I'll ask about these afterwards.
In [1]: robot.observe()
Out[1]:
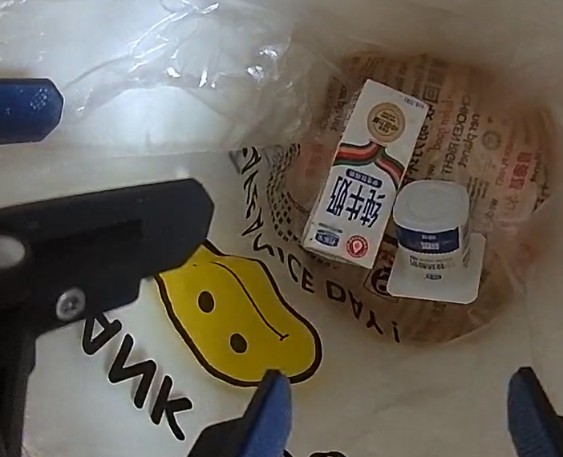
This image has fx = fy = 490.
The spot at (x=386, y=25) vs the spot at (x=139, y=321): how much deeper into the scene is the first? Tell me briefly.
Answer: The spot at (x=386, y=25) sits 3.7 cm further back.
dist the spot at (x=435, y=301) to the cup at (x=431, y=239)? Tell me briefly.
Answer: My estimate is 4.8 cm.
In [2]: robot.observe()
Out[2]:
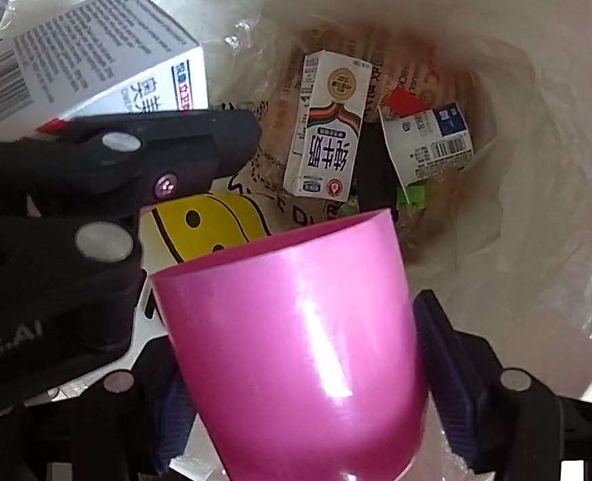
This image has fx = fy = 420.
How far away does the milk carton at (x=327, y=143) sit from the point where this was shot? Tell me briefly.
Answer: I'd estimate 32.2 cm.
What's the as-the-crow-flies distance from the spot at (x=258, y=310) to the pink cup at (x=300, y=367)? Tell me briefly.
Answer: 1.4 cm
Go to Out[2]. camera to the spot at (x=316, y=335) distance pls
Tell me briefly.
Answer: It's 7.8 cm away.
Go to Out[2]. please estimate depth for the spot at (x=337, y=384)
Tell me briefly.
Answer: It's roughly 8.0 cm from the lens.
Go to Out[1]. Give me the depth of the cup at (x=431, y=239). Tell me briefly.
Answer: Depth: 30.8 cm.
